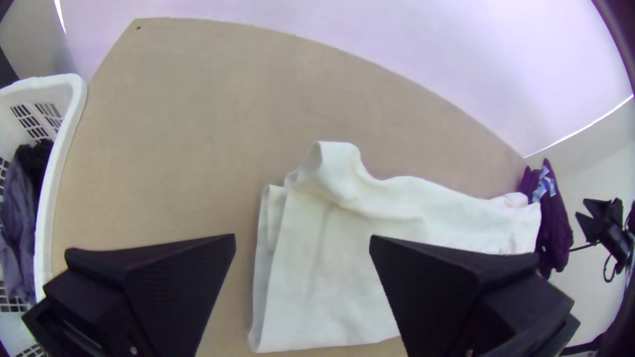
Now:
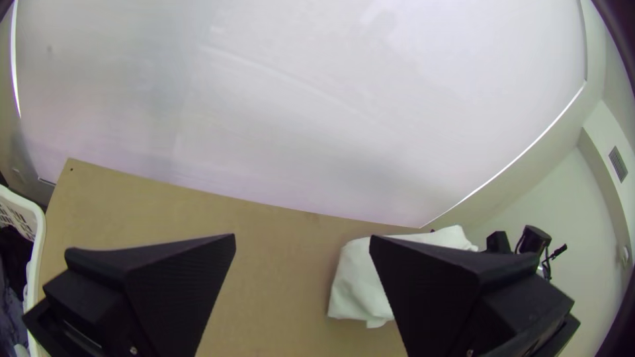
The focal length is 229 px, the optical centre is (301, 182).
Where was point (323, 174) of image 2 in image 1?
[453, 68]
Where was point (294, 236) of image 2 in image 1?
[442, 123]
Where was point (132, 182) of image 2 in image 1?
[236, 29]
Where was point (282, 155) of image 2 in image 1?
[418, 33]
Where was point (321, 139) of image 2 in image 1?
[462, 24]
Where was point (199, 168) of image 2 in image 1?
[314, 39]
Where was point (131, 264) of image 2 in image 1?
on the gripper
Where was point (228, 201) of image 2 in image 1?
[371, 66]
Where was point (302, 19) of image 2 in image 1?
out of view
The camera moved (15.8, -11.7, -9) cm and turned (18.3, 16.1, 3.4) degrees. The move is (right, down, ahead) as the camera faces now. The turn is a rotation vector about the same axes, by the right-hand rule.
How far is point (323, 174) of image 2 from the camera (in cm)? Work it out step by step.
Same point in image 1: (453, 68)
Lens distortion: too large to triangulate
Depth by eye ≈ 66.2 cm
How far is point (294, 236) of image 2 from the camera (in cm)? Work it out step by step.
Same point in image 1: (442, 123)
Lens distortion: too large to triangulate
Depth by eye ≈ 50.6 cm
